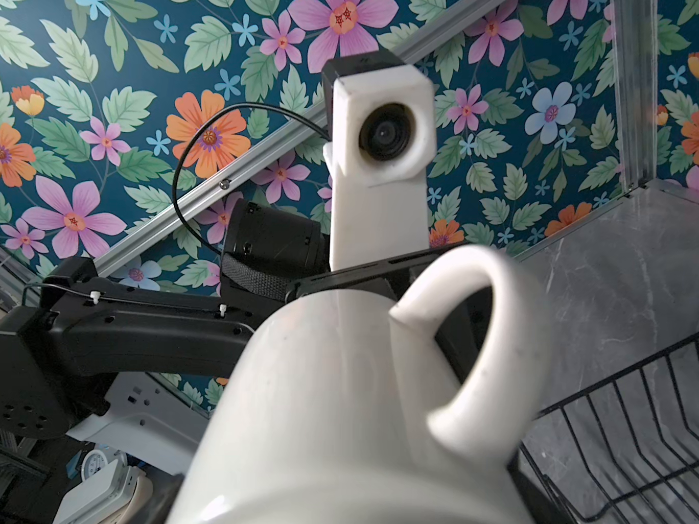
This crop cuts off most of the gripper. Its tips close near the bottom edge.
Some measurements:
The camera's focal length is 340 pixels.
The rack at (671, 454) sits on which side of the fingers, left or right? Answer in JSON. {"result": "right"}
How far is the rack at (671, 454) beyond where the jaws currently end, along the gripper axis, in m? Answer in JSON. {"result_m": 0.188}
